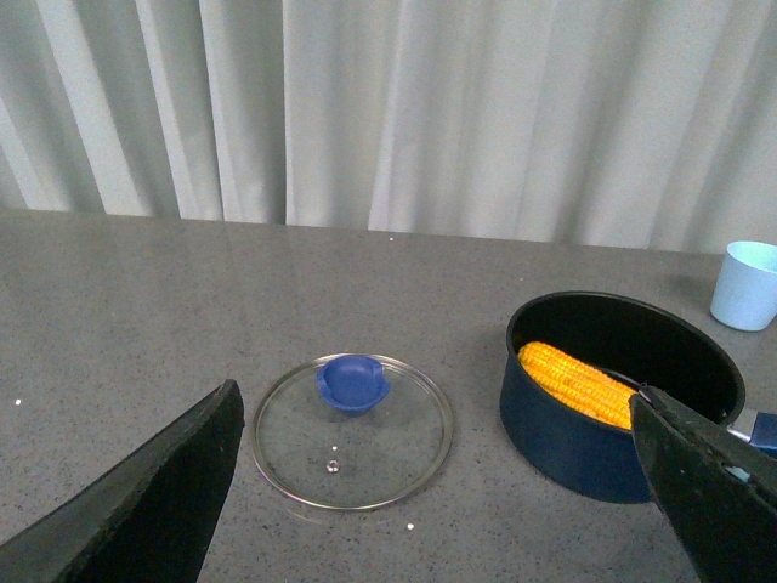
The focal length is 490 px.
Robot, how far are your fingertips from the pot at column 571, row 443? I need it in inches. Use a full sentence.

The pot at column 571, row 443 lies roughly 10.8in from the fingertips.

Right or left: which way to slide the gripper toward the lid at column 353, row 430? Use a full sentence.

The lateral correction needed for the lid at column 353, row 430 is to the left.

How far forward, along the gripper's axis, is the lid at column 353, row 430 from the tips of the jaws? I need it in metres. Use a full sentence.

In the pointing direction, the distance still to close between the jaws and the lid at column 353, row 430 is 0.219m.

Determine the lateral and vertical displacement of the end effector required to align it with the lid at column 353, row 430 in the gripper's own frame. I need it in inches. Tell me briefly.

Shift 1.4in to the left and 9.0in down.

